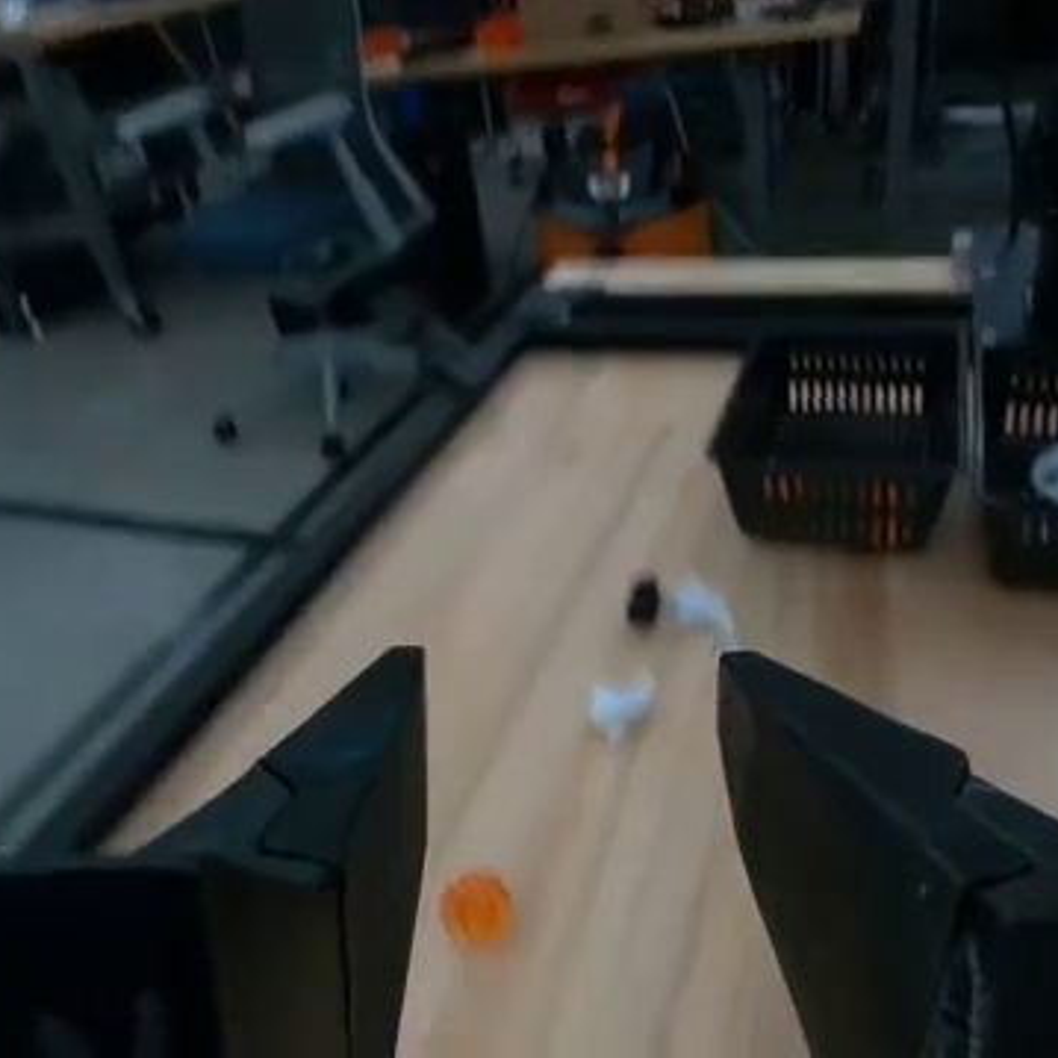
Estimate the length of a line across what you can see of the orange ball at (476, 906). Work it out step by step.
True size ≈ 2.3 cm
Endpoints: (466, 874), (489, 943)
Apparent size = √((489 - 466)² + (943 - 874)²) = 73 px
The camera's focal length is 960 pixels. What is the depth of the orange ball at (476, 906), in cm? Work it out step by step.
Distance from the camera = focal length · true size / apparent size = 960 · 2.3 / 73 = 30.2 cm
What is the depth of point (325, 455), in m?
2.48
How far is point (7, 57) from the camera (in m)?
3.15
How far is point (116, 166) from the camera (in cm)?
354.0
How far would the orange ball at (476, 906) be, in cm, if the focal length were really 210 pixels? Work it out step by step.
Distance from the camera = focal length · true size / apparent size = 210 · 2.3 / 73 = 6.6 cm
